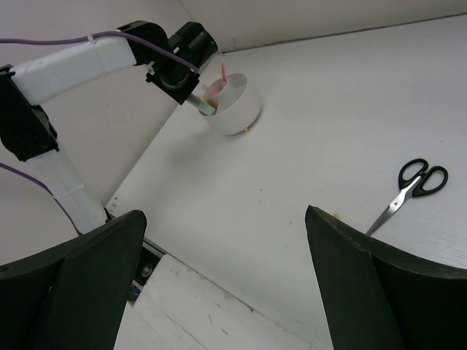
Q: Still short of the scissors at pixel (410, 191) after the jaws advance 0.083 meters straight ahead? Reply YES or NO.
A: YES
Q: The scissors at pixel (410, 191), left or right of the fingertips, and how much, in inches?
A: right by 10.8
